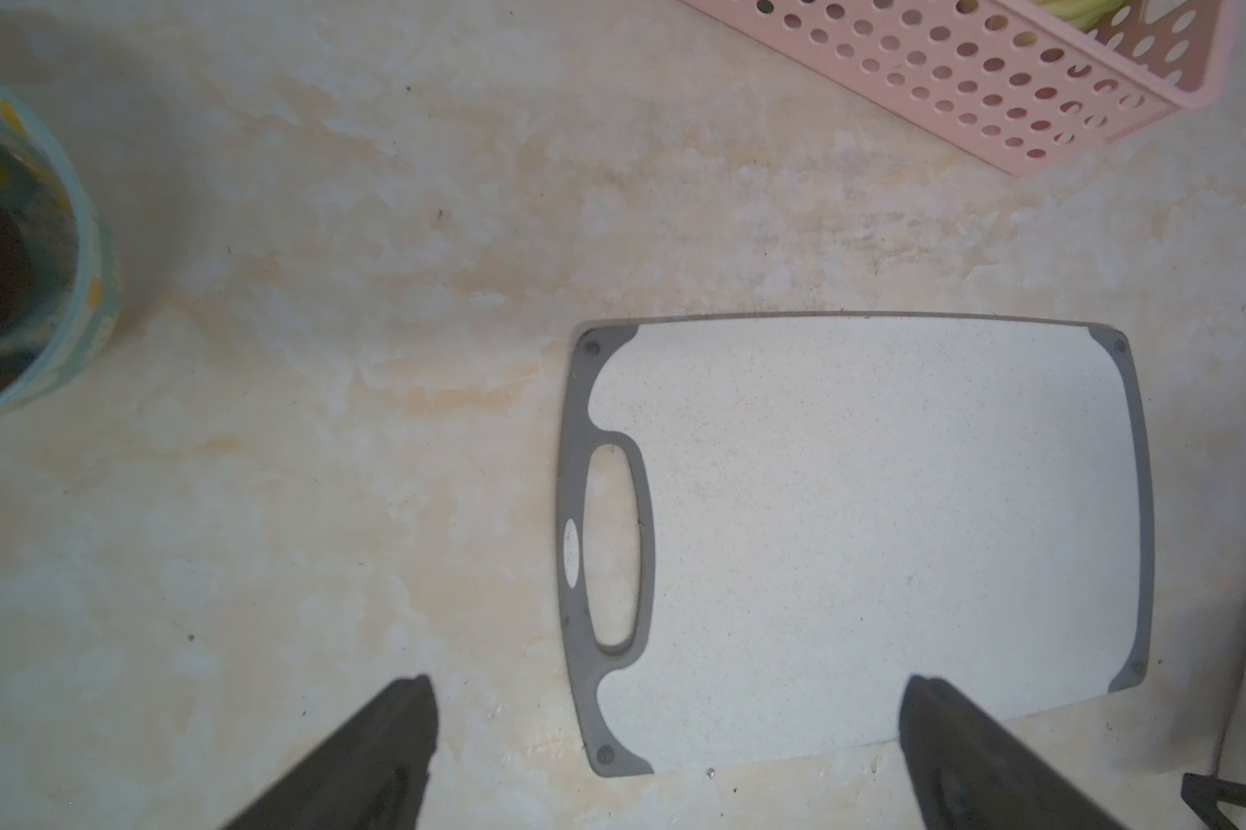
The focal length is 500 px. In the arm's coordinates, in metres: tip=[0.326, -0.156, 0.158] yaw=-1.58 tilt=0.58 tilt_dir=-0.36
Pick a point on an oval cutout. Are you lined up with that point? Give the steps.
Oval cutout: at (608, 523)
Where the gripper would land: (579, 532)
Error right in the picture ≈ 0.013 m
Error up in the picture ≈ 0.003 m
Picture right, in the arm's axes = (cos(yaw), sin(yaw)) = (cos(-1.58), sin(-1.58)) = (-0.009, -1.000)
Picture up, in the arm's axes = (-sin(yaw), cos(yaw)) = (1.000, -0.009)
Move = error right · picture right + error up · picture up = 0.013 · (-0.009, -1.000) + 0.003 · (1.000, -0.009) = (0.003, -0.013) m
New position = tip + move = (0.326, -0.156) + (0.003, -0.013) = (0.329, -0.169) m
Distance to move = √(0.003² + (-0.013)²) = 0.013 m
Lined up (within 0.02 m)? 0.013 < 0.02, so yes
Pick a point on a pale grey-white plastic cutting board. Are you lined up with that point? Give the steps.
Pale grey-white plastic cutting board: at (892, 477)
Where the gripper would land: (579, 532)
Error right in the picture ≈ 0.164 m
Error up in the picture ≈ 0.020 m
Picture right, in the arm's axes = (cos(yaw), sin(yaw)) = (cos(-1.58), sin(-1.58)) = (-0.009, -1.000)
Picture up, in the arm's axes = (-sin(yaw), cos(yaw)) = (1.000, -0.009)
Move = error right · picture right + error up · picture up = 0.164 · (-0.009, -1.000) + 0.020 · (1.000, -0.009) = (0.019, -0.164) m
New position = tip + move = (0.326, -0.156) + (0.019, -0.164) = (0.345, -0.320) m
Distance to move = √(0.019² + (-0.164)²) = 0.165 m
Lined up (within 0.02 m)? 0.165 ≥ 0.02, so no
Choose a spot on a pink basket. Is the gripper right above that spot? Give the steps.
Pink basket: at (877, 10)
Where the gripper would land: (579, 532)
Error right in the picture ≈ 0.122 m
Error up in the picture ≈ 0.212 m
Picture right, in the arm's axes = (cos(yaw), sin(yaw)) = (cos(-1.58), sin(-1.58)) = (-0.009, -1.000)
Picture up, in the arm's axes = (-sin(yaw), cos(yaw)) = (1.000, -0.009)
Move = error right · picture right + error up · picture up = 0.122 · (-0.009, -1.000) + 0.212 · (1.000, -0.009) = (0.211, -0.124) m
New position = tip + move = (0.326, -0.156) + (0.211, -0.124) = (0.537, -0.280) m
Distance to move = √(0.211² + (-0.124)²) = 0.245 m
Lined up (within 0.02 m)? 0.245 ≥ 0.02, so no
